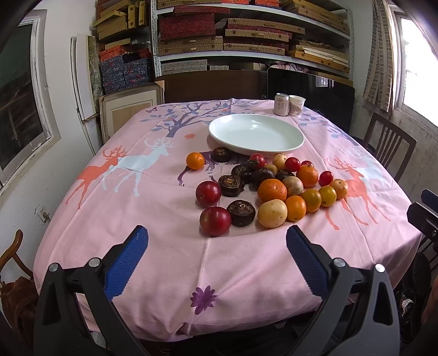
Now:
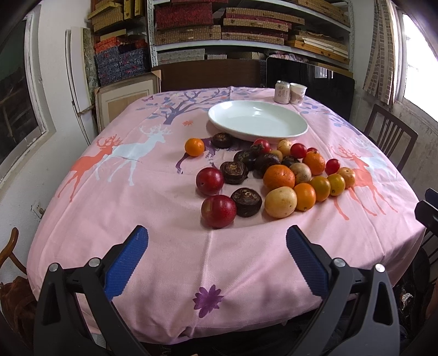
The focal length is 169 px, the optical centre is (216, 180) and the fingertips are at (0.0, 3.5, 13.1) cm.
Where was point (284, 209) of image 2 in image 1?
[275, 220]
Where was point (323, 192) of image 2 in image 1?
[314, 203]
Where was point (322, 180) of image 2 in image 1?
[313, 193]
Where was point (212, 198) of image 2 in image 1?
[210, 209]
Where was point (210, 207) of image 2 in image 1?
[207, 218]
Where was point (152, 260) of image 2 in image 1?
[155, 263]
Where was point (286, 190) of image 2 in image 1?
[277, 203]
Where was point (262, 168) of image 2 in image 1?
[257, 182]
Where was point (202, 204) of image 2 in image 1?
[200, 215]
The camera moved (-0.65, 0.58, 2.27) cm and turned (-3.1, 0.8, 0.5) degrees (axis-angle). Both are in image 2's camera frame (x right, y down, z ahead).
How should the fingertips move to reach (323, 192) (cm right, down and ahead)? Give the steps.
In image 1: (314, 203)
Lens distortion: too large to triangulate
Depth by eye ≈ 20.6 cm
Right of the camera ≈ 15.3 cm
Down from the camera ≈ 1.7 cm
From the fingertips = (right, down, depth) - fingertips = (15.3, 1.7, 20.6) - (0.0, 3.5, 13.1) = (15.3, -1.8, 7.5) cm
Between the fingers? no
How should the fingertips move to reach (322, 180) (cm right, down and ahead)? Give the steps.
In image 1: (313, 193)
Lens distortion: too large to triangulate
Depth by eye ≈ 20.9 cm
Right of the camera ≈ 15.2 cm
Down from the camera ≈ 0.1 cm
From the fingertips = (right, down, depth) - fingertips = (15.2, 0.1, 20.9) - (0.0, 3.5, 13.1) = (15.2, -3.4, 7.8) cm
Between the fingers? no
